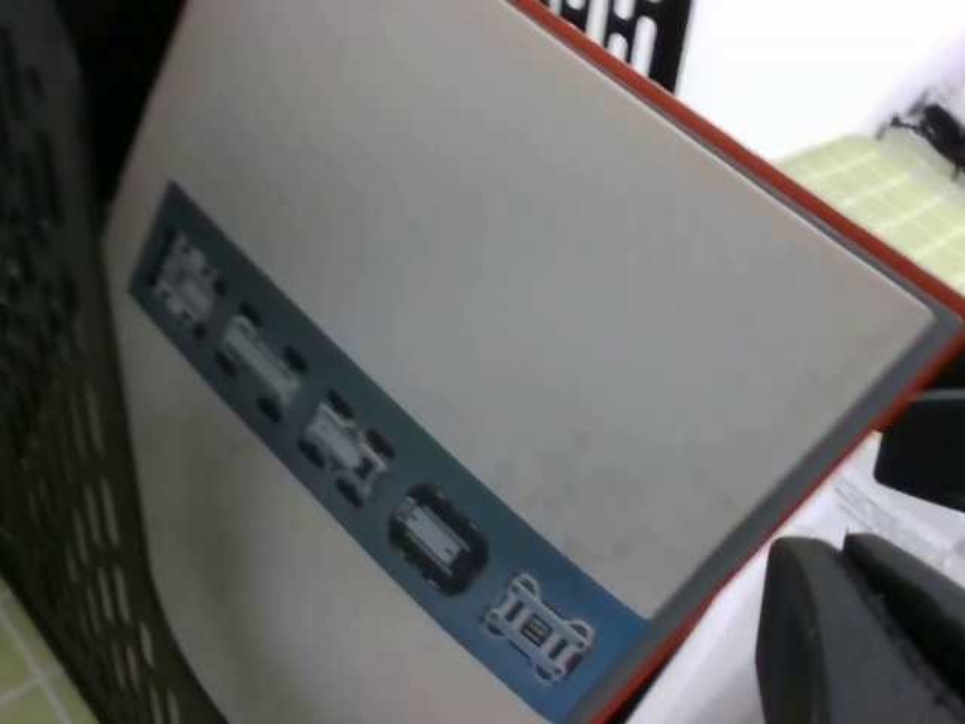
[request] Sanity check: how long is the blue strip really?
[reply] roughly 7.3 inches
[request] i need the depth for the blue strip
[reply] roughly 9.3 inches
